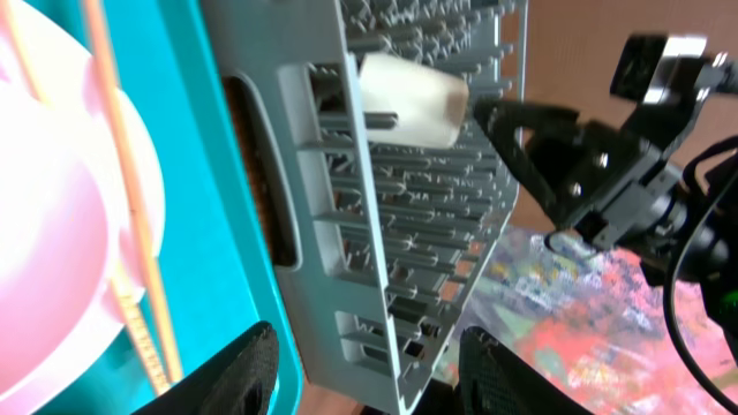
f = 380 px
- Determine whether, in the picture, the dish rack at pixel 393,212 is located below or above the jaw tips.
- above
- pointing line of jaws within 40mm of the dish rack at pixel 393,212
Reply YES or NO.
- NO
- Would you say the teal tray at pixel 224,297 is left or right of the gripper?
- left
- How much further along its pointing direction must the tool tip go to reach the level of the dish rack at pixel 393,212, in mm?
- about 274mm
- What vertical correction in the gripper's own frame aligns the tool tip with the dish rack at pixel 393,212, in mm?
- down 102mm
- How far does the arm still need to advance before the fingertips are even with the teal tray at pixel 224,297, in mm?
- about 144mm
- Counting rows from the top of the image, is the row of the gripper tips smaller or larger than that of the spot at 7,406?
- smaller
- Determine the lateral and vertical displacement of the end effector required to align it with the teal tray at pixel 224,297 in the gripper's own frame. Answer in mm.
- left 105mm / down 106mm
